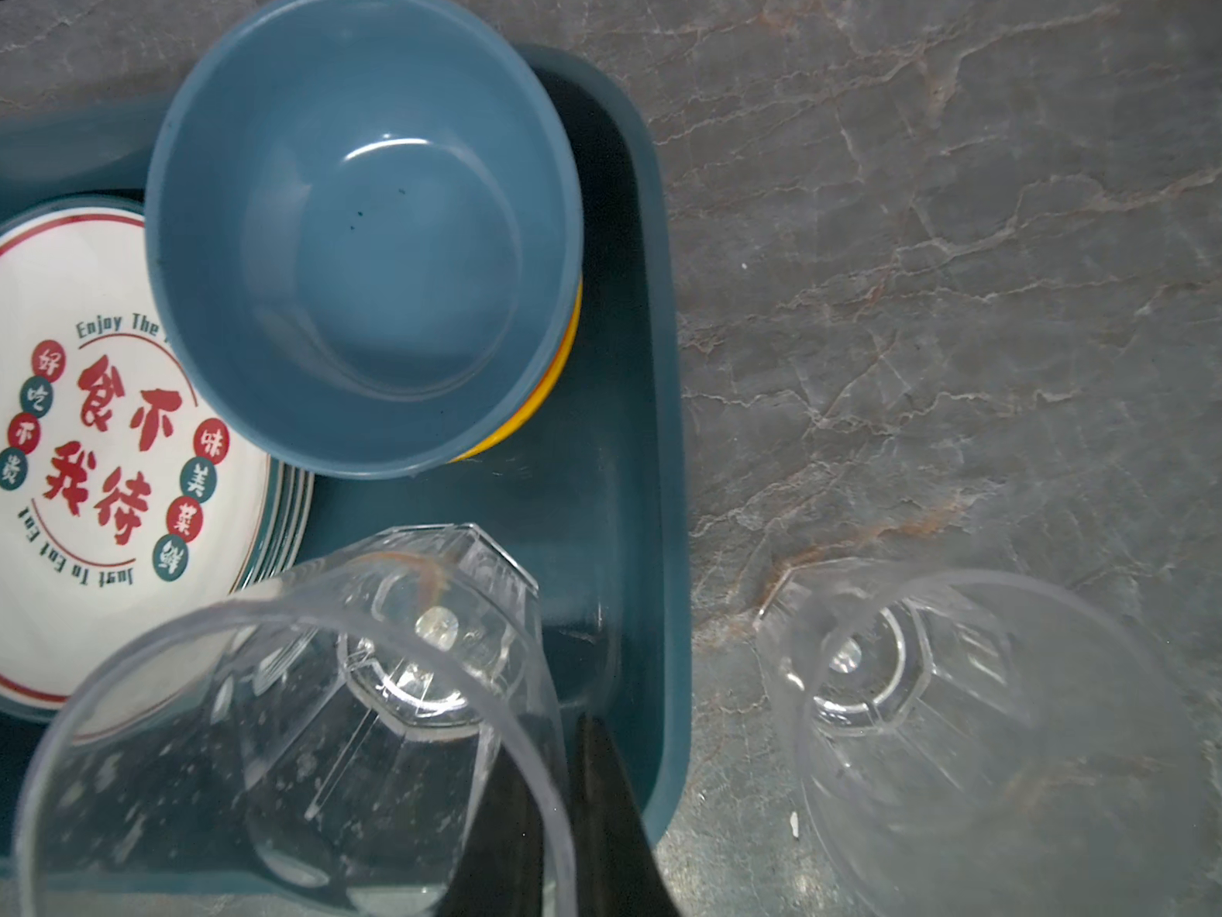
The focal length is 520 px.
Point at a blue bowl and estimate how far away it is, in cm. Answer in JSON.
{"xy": [356, 268], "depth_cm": 17.2}
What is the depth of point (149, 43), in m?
0.275
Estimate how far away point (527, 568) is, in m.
0.223
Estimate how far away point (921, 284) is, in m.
0.211
